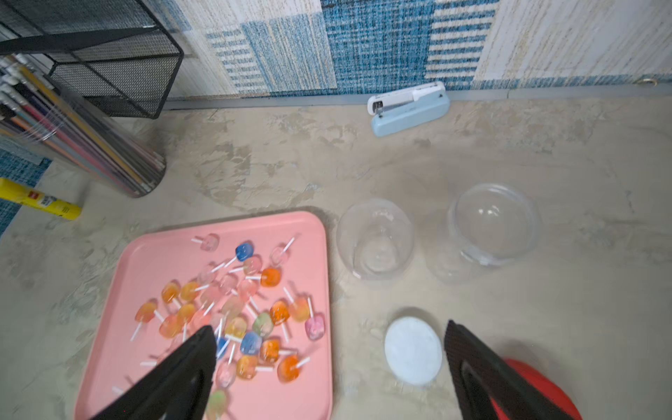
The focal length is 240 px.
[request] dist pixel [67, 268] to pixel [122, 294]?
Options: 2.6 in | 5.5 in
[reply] 5.5 in
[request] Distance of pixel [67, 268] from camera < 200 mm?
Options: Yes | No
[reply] No
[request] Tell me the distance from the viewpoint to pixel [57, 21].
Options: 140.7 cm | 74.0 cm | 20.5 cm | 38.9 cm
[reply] 38.9 cm
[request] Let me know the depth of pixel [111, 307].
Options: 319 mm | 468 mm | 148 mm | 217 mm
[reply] 319 mm
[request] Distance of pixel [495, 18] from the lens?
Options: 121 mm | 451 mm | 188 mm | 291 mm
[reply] 291 mm
